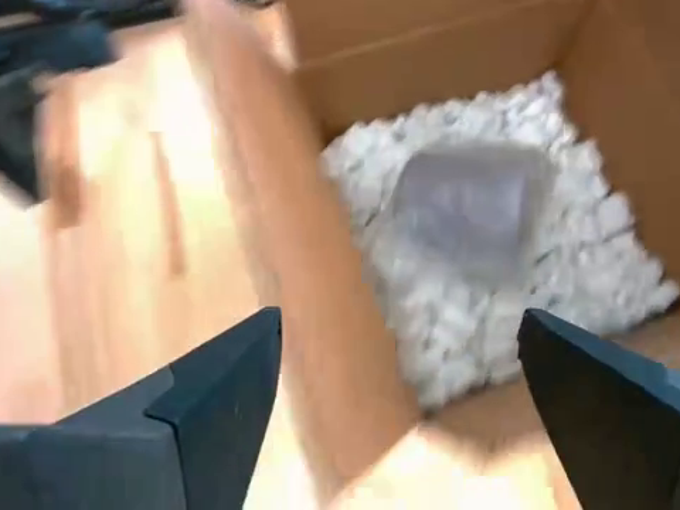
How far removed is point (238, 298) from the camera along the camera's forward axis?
1.430 feet

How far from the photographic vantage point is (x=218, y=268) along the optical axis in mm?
444

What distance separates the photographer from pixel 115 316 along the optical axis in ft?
1.450

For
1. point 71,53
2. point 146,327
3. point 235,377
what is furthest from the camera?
point 146,327

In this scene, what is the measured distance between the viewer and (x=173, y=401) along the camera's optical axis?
0.064 m

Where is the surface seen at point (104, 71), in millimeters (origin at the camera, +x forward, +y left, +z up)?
(499, 247, 193)

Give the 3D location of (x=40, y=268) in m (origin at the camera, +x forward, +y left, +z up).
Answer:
(0.456, 0.285, -0.013)

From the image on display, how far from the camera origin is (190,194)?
1.513 ft

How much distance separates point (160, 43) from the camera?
1.639ft

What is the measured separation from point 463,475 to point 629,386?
0.360 meters

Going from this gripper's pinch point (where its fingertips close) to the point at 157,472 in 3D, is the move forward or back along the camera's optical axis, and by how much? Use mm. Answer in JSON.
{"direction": "back", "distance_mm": 53}

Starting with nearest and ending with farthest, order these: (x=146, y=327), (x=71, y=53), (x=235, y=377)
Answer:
(x=235, y=377)
(x=71, y=53)
(x=146, y=327)

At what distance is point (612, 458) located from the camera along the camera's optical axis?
0.071 metres

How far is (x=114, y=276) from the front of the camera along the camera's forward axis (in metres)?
0.450

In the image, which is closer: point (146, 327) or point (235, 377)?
point (235, 377)

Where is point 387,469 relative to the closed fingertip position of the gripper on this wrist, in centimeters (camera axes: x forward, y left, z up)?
(28.1, -2.2, -16.5)

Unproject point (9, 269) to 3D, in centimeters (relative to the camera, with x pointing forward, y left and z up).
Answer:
(45.8, 31.5, -1.4)

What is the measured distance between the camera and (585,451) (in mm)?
78

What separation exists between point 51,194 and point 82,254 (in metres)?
0.075

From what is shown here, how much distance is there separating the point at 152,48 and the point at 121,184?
0.153 m

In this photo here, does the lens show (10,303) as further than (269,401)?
Yes

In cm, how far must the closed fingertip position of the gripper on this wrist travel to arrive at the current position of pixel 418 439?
31.8

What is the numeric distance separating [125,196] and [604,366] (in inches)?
18.62

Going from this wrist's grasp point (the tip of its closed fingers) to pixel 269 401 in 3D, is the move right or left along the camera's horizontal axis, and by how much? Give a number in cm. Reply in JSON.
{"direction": "left", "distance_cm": 3.3}

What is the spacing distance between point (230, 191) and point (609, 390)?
16.76 inches

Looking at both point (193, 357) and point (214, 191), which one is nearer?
point (193, 357)

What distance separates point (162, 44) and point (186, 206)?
18.4 cm
